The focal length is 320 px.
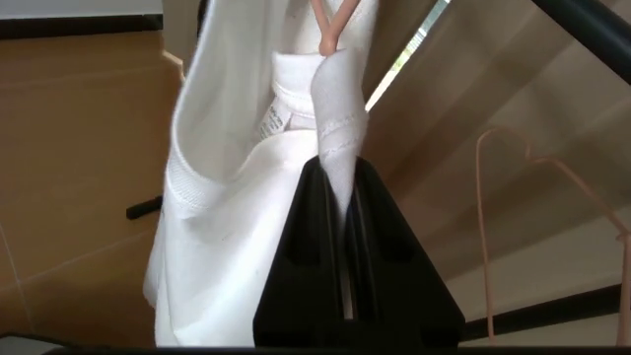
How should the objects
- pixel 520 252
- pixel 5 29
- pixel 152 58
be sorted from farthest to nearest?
pixel 152 58 → pixel 5 29 → pixel 520 252

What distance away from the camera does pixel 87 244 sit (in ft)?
3.388

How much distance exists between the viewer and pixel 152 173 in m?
1.263

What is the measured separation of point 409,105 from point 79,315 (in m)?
1.097

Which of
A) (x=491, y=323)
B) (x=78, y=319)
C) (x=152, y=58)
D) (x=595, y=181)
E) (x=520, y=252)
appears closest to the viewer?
(x=491, y=323)

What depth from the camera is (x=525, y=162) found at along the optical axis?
0.493 meters

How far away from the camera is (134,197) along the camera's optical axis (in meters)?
1.179

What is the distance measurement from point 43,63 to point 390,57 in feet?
4.732

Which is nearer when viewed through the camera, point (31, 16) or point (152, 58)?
point (31, 16)

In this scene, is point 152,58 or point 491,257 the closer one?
point 491,257

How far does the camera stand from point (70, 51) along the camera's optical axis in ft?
4.457

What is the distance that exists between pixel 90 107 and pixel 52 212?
47.2 centimetres

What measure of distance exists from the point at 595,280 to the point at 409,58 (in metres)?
0.471

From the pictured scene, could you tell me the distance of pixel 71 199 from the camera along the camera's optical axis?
1.081 metres

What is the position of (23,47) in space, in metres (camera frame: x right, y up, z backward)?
(-1.196, 0.509, -1.268)

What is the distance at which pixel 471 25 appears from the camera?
0.493m

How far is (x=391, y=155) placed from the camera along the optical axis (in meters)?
0.727

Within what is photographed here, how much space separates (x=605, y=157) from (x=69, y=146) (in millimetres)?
1521

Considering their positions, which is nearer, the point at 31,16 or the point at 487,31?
the point at 487,31

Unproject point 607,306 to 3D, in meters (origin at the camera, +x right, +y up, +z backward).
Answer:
(0.204, -0.094, -0.217)

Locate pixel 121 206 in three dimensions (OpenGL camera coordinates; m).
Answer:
(-0.712, -0.123, -1.144)

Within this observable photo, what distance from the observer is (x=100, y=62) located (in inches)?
55.32

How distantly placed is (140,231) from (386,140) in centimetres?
93.4
